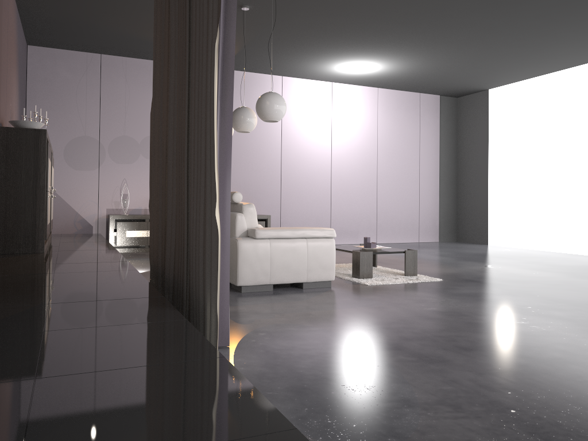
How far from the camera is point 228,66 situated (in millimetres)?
2596

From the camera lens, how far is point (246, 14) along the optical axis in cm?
607

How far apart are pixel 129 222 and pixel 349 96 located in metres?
4.61

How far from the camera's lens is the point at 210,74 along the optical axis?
2.29 m

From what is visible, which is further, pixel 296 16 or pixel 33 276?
pixel 296 16

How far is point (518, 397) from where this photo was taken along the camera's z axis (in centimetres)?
200

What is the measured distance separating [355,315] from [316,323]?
0.37m

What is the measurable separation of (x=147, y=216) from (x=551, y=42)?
624 cm

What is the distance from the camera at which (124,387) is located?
1.24 metres

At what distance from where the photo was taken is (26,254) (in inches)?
168

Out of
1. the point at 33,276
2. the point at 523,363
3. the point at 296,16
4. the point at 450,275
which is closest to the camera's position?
the point at 523,363

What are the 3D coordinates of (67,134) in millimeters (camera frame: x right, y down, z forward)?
(-3368, -903, 7563)

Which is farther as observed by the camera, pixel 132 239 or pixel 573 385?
pixel 132 239

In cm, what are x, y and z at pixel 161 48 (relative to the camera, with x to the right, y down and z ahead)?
(-91, -101, 349)

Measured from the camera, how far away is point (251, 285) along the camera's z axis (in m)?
4.28

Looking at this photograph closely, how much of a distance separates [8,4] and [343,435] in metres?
5.35

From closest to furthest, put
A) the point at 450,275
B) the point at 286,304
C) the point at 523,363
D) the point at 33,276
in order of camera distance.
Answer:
the point at 523,363 < the point at 33,276 < the point at 286,304 < the point at 450,275

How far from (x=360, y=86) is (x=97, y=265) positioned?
23.2 feet

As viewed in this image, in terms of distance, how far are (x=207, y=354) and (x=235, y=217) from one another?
2.92m

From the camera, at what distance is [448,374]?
7.46 ft

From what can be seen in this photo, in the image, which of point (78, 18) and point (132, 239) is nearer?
point (78, 18)

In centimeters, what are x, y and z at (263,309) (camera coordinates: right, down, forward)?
(-22, 81, 360)

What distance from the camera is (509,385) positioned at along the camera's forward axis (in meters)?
2.14
